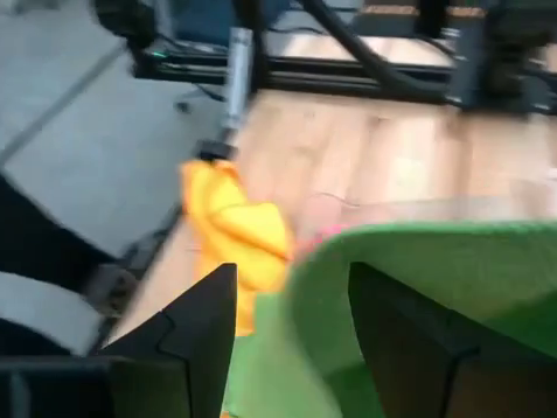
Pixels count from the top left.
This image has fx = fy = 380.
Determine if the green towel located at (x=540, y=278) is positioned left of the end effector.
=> no
